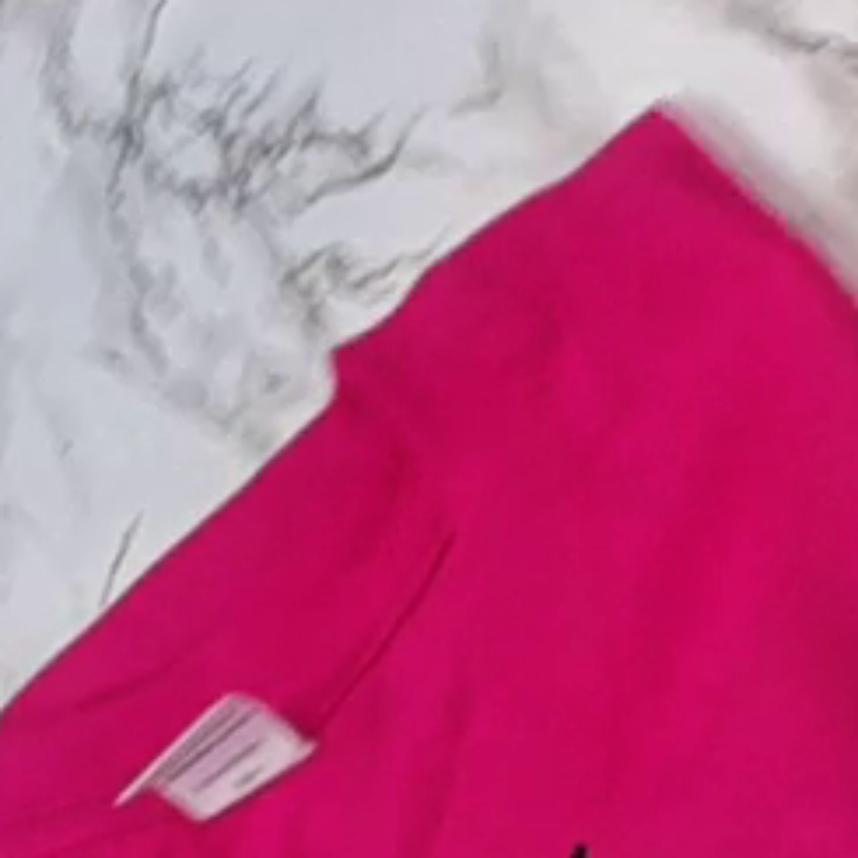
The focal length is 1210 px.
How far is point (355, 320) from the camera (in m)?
0.247
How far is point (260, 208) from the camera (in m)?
0.270
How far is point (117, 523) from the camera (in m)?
0.272
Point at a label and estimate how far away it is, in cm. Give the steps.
Position in the image: (243, 744)
Edges: (182, 736), (236, 801)
Size in pixels = sqrt((236 - 182)^2 + (801 - 736)^2) = 85 px
Real size ≈ 1.7 cm
Depth = focal length * real size / size in pixels = 1210 * 1.7 / 85 = 24.2 cm
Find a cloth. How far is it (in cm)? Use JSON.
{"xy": [632, 562], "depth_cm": 19.3}
